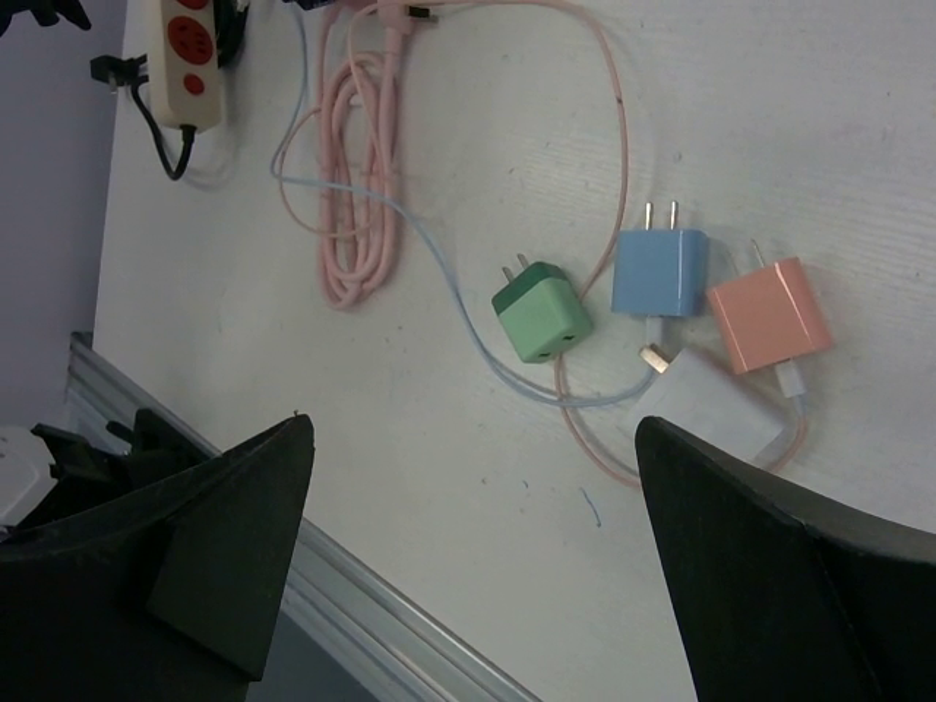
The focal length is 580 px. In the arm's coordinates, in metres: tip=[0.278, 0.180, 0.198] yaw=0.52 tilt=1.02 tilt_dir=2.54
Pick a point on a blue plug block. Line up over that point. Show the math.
Blue plug block: pixel (661, 266)
Spot straight below the gripper: (662, 396)
Error right in the image ~ -0.001 m
Error up in the image ~ 0.061 m
Image right, in the arm's axes = (cos(yaw), sin(yaw)) = (cos(0.52), sin(0.52)) = (0.868, 0.497)
Image up, in the arm's axes = (-sin(yaw), cos(yaw)) = (-0.497, 0.868)
Move = error right * image right + error up * image up = -0.001 * (0.868, 0.497) + 0.061 * (-0.497, 0.868) = (-0.031, 0.052) m
Target = tip + move = (0.278, 0.180) + (-0.031, 0.052) = (0.247, 0.232) m
Distance to move = sqrt((-0.031)**2 + 0.052**2) = 0.061 m
Lined up to begin with (within 0.02 m)? 0.061 >= 0.02, so no
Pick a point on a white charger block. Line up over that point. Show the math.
White charger block: pixel (693, 394)
Spot straight below the gripper: (662, 396)
Error right in the image ~ 0.014 m
Error up in the image ~ 0.001 m
Image right, in the arm's axes = (cos(yaw), sin(yaw)) = (cos(0.52), sin(0.52)) = (0.868, 0.497)
Image up, in the arm's axes = (-sin(yaw), cos(yaw)) = (-0.497, 0.868)
Move = error right * image right + error up * image up = 0.014 * (0.868, 0.497) + 0.001 * (-0.497, 0.868) = (0.012, 0.008) m
Target = tip + move = (0.278, 0.180) + (0.012, 0.008) = (0.290, 0.188) m
Distance to move = sqrt(0.012**2 + 0.008**2) = 0.014 m
Lined up to begin with (within 0.02 m)? 0.014 < 0.02, so yes
